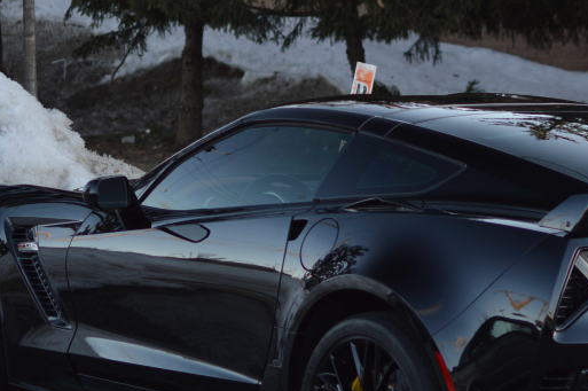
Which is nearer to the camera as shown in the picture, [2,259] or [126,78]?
[2,259]

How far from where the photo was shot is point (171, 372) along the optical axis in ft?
18.2

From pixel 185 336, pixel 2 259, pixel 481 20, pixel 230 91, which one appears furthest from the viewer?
pixel 230 91

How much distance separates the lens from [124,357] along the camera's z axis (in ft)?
19.1

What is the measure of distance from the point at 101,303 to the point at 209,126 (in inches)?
947

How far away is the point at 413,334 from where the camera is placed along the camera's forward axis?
14.6 feet

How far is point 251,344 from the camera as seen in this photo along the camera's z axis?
517 centimetres

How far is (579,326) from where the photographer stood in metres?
4.15

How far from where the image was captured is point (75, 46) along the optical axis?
34625 millimetres

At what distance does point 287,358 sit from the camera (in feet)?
16.4

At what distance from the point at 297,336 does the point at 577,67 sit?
3438cm

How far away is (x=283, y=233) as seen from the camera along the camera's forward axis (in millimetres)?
5123

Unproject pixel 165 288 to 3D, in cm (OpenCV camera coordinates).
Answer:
(-47, 34, 563)

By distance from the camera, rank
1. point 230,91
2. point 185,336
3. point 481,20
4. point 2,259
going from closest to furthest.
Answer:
point 185,336 → point 2,259 → point 481,20 → point 230,91

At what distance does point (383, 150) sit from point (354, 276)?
576 mm

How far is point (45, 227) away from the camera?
646cm

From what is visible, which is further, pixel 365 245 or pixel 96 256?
pixel 96 256

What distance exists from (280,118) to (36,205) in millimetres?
1584

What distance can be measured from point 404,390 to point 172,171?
1.84m

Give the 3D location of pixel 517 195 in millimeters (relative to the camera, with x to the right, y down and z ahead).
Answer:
(681, 0, 4570)

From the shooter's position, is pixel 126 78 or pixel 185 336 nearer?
pixel 185 336

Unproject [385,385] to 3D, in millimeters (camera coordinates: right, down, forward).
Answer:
(280, 582, 4606)

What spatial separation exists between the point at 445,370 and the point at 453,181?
28.1 inches
